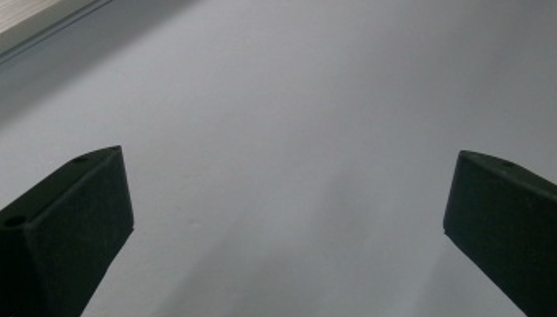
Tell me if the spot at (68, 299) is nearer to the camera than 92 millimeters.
Yes
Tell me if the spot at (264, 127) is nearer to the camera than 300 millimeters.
Yes
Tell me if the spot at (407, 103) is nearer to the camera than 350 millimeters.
Yes
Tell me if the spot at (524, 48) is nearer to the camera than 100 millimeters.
No
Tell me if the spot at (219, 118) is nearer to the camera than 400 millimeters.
Yes
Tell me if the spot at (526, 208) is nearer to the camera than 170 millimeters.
Yes
